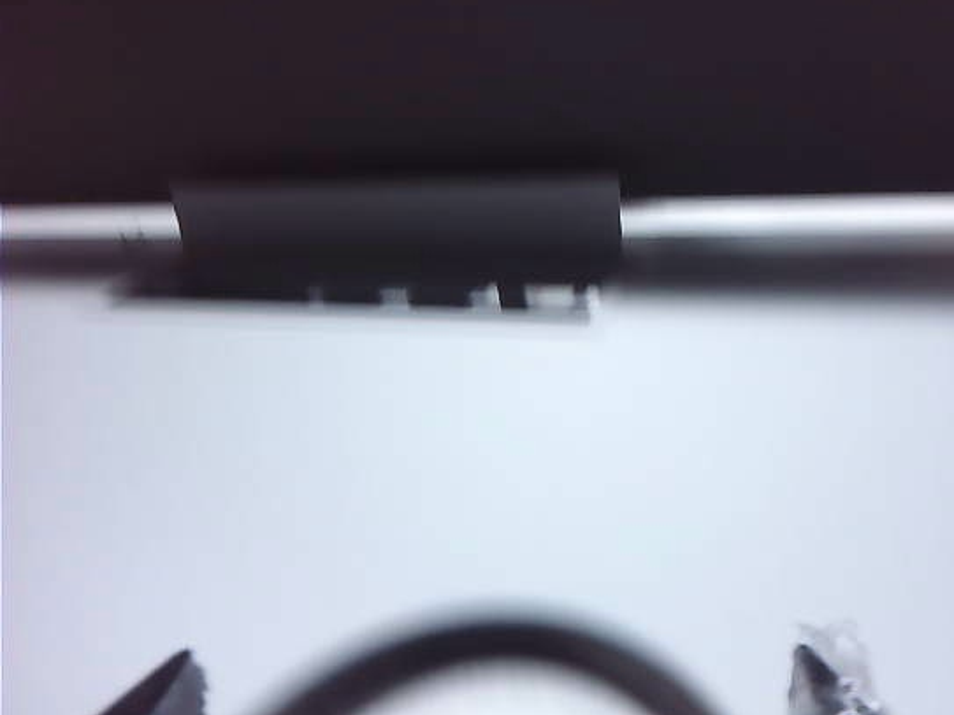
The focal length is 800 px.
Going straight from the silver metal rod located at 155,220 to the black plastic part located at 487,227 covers 33 centimeters.
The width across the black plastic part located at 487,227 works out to 7 centimeters.
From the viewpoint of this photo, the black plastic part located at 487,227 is 56 centimeters away.
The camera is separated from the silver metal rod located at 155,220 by 69 centimeters.
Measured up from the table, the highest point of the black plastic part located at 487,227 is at 5 centimeters.
